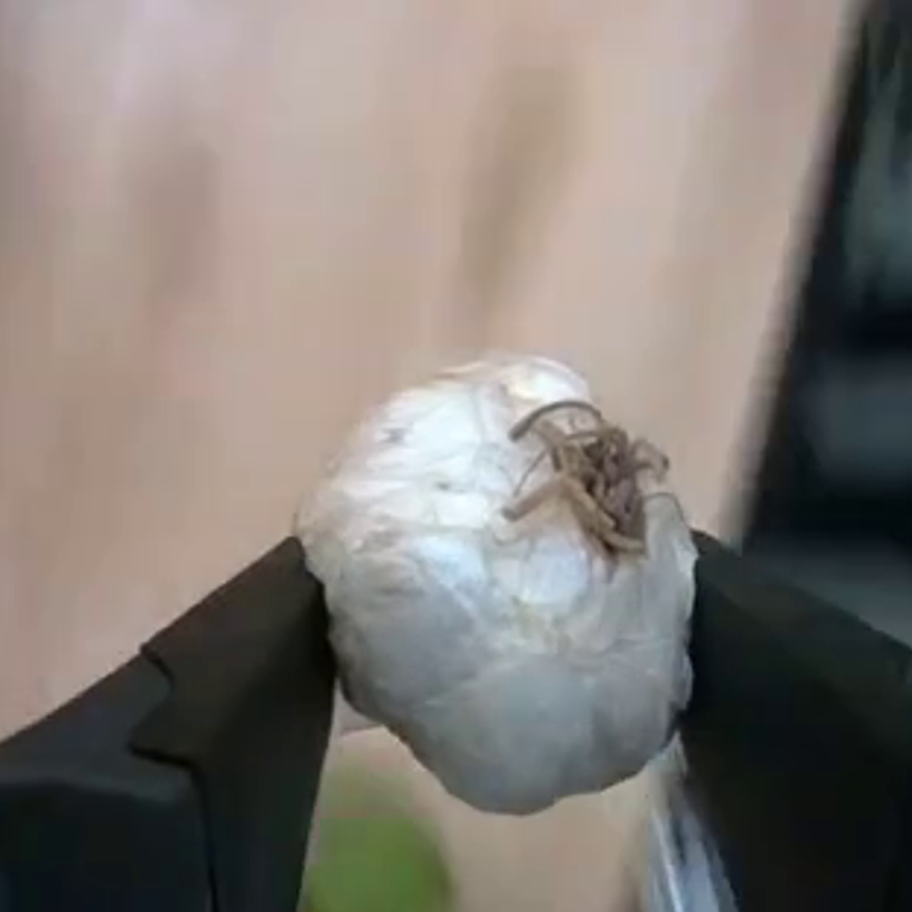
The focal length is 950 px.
I'd like to know the width of the white garlic bulb. In m, please. Tell me briefly. Just about 0.036 m.
How far away does the white garlic bulb sit from the point where this was shot? In m, please. Tell me briefly. Roughly 0.085 m.
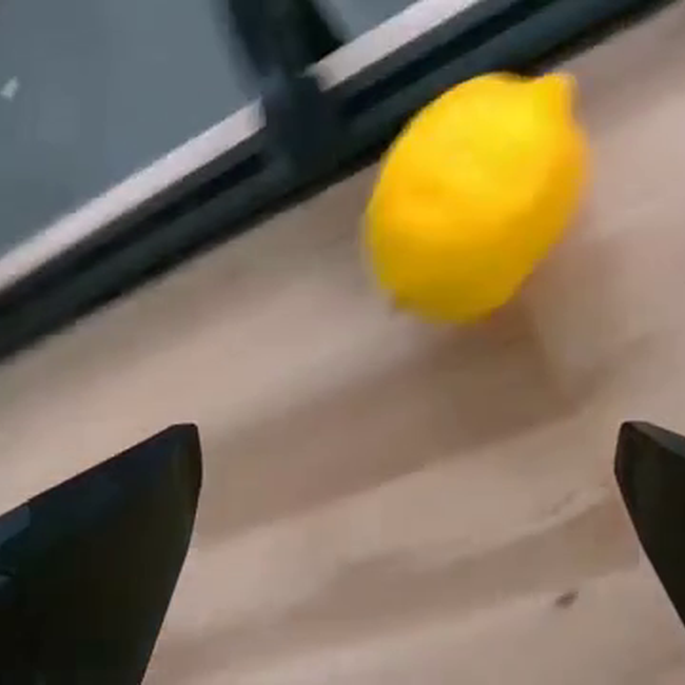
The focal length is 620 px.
I'd like to know the width of the yellow lemon. In m, please. Tell me briefly. Just about 0.049 m.
How far away does the yellow lemon sit from the point where this was shot? In m, please. Tell me briefly. Roughly 0.146 m.
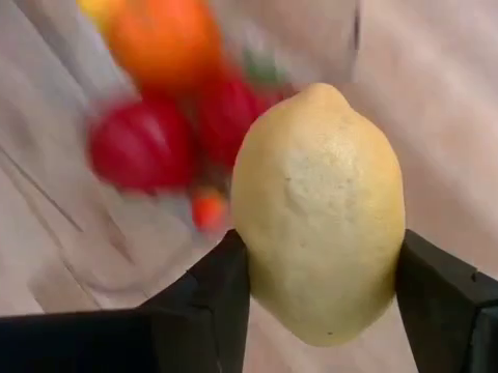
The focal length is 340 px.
I'd like to know the width of the pale yellow lemon. In m, please. Tell me briefly. Just about 0.047 m.
How far away does the pale yellow lemon sit from the point where this was shot? In m, please. Tell me briefly. Roughly 0.084 m.
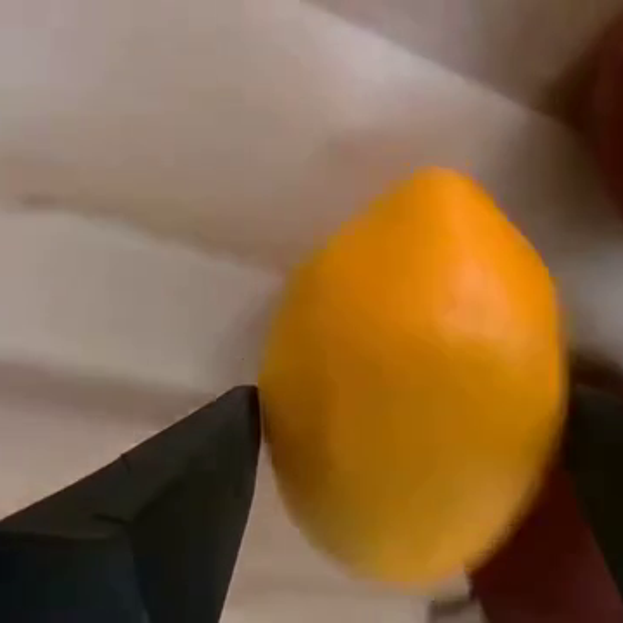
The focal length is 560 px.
I'd like to know the width of the orange lemon-shaped fruit. In m, please. Tell me briefly. Just about 0.067 m.
How far away does the orange lemon-shaped fruit sit from the point where this was shot? In m, please. Tell me briefly. Roughly 0.092 m.
